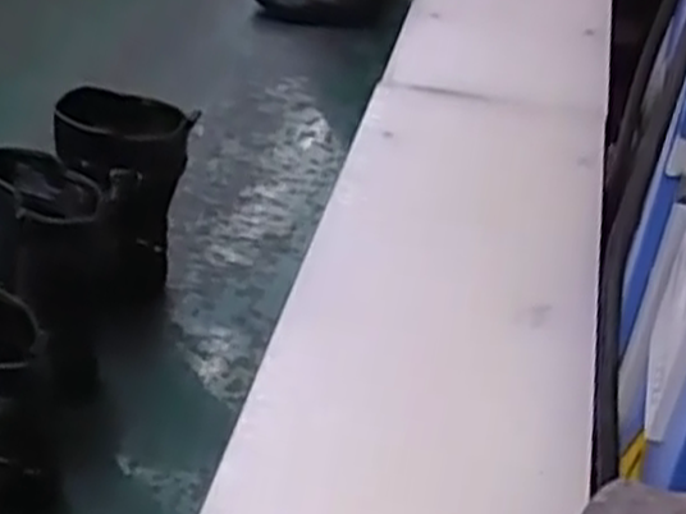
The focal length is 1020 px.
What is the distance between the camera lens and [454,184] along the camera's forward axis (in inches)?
41.48

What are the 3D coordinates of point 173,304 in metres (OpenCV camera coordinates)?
(-0.150, 0.042, 0.898)

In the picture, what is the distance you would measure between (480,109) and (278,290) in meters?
0.356

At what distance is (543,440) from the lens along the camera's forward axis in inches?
38.68

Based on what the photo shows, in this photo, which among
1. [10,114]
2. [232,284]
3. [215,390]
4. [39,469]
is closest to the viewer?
[39,469]

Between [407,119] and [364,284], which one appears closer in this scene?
[364,284]

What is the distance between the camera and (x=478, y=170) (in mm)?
1060

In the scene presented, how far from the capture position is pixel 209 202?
1045 millimetres

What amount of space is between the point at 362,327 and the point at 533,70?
1.785ft

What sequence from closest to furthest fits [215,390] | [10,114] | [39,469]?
[39,469], [215,390], [10,114]

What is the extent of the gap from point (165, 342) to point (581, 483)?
0.421 meters

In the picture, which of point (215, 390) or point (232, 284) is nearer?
point (215, 390)

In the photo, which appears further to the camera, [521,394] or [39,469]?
[521,394]

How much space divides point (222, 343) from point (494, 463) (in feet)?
0.990

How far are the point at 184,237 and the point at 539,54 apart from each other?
58.4 centimetres

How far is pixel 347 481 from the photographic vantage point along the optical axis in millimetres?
931

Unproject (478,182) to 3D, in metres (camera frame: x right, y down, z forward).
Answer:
(0.135, -0.075, 1.048)

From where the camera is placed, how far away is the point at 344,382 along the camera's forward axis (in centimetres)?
92.1

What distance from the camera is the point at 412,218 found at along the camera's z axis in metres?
1.013

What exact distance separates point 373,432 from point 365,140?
0.307m

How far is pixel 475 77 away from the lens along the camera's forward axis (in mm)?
1225

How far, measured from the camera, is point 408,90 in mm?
1148

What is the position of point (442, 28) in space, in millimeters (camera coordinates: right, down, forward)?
(120, -279, 1279)
